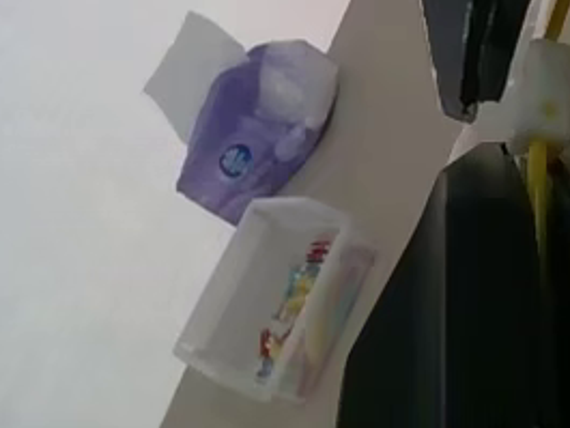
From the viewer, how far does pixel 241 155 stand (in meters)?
0.651

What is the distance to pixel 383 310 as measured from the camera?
0.073 m

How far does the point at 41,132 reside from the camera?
2.597 ft

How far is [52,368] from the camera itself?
2.629ft

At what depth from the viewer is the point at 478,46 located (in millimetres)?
92

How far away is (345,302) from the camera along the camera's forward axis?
0.463m

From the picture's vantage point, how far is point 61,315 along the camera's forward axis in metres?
0.804

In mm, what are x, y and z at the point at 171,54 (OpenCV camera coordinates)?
(-86, -123, 679)

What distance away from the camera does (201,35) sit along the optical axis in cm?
64.3

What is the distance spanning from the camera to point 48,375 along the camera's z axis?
31.49 inches
